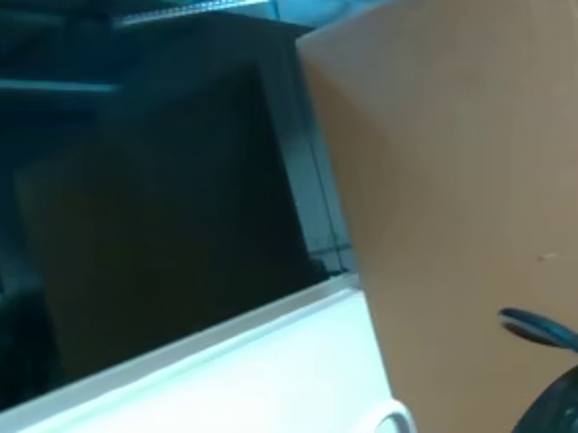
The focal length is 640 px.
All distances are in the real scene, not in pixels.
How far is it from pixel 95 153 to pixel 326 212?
36.8cm

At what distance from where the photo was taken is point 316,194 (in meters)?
1.05

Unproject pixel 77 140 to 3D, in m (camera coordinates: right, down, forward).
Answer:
(-0.287, -0.103, 0.895)

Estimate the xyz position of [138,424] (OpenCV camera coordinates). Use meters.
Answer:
(-0.152, 0.212, 0.649)

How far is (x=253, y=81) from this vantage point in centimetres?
107.5

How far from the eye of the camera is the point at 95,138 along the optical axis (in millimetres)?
917

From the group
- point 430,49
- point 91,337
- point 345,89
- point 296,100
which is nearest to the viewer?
point 91,337

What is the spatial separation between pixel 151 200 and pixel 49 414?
16.35 inches

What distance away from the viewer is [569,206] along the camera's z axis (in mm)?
823

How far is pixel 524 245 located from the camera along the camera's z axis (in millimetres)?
864

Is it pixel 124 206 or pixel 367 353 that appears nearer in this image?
pixel 124 206

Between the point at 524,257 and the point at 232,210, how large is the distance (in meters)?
0.45

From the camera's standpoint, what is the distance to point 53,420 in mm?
587

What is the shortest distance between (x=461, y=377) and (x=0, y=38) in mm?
798

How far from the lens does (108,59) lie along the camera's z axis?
3.166 feet

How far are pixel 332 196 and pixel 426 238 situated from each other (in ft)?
0.57

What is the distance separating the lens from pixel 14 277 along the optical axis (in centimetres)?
77.5

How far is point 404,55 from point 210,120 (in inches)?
13.18

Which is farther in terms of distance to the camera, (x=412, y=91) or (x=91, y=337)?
(x=412, y=91)

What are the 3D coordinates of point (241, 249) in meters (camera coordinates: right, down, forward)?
(-0.072, 0.053, 1.007)

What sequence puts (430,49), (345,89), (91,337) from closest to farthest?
(91,337), (430,49), (345,89)

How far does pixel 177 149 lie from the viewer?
101.3 centimetres

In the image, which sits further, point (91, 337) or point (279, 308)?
point (279, 308)
